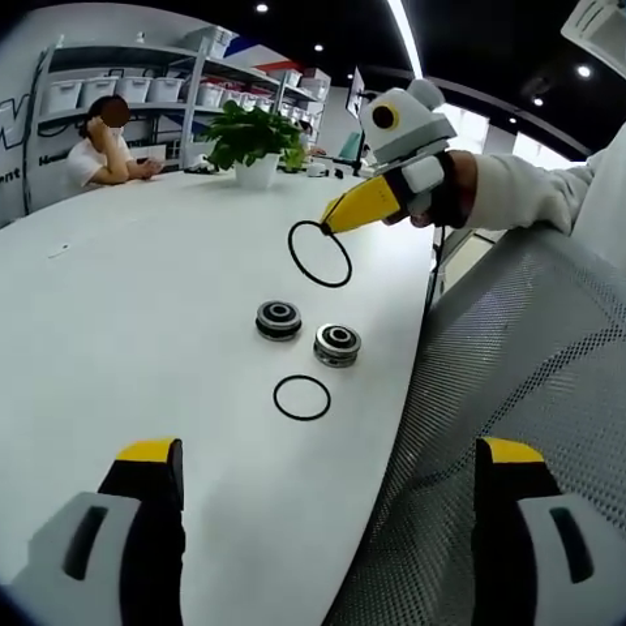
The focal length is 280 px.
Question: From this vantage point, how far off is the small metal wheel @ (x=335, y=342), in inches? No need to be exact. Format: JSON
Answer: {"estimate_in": 10}

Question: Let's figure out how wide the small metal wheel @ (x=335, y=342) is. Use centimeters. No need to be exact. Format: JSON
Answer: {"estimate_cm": 4}

